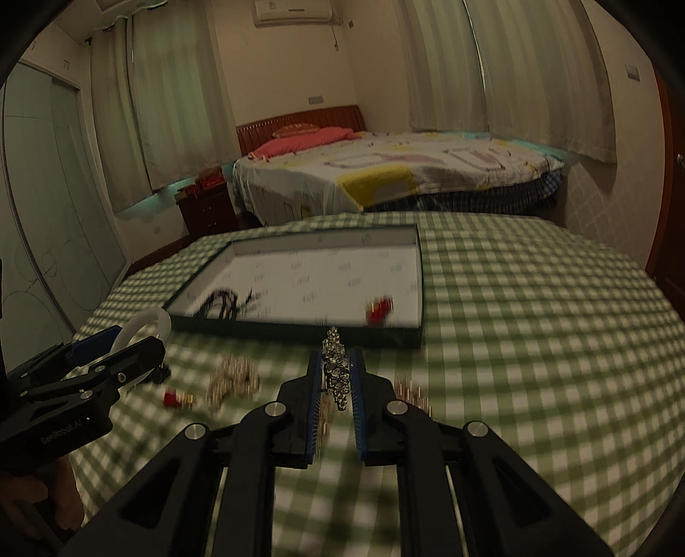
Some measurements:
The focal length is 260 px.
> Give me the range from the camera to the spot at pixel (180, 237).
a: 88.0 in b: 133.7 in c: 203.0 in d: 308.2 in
a
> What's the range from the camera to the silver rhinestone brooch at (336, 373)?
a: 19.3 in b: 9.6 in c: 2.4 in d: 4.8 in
d
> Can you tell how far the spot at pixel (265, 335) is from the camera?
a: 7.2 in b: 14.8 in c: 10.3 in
c
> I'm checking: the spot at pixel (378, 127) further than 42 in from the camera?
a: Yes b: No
a
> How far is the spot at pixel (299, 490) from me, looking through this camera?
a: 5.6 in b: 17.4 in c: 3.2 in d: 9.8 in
a
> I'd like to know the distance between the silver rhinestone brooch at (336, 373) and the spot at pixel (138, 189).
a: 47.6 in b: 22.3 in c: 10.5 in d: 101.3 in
d
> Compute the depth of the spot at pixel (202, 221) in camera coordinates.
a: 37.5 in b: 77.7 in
b
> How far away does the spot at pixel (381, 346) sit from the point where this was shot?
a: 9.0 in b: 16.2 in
a
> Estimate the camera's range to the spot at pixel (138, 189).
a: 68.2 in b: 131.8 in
a
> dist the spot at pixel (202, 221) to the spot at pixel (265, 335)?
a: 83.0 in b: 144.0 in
a
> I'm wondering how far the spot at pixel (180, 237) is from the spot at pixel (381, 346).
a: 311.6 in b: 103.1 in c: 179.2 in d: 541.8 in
b
